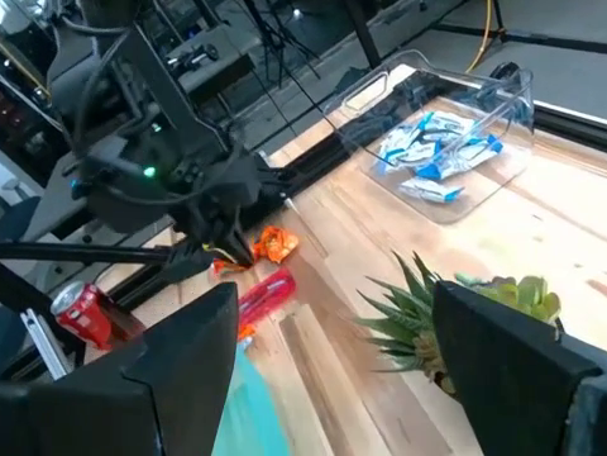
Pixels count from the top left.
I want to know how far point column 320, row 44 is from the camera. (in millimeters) Approximately 3615 millimeters.
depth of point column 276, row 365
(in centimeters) Depth: 45.9 centimeters.
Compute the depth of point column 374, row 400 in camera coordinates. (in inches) Somewhere near 14.8 inches.
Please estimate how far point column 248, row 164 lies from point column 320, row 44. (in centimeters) Looks like 354.3 centimeters.
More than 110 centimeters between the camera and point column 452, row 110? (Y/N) N
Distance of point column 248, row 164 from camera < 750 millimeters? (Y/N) Y
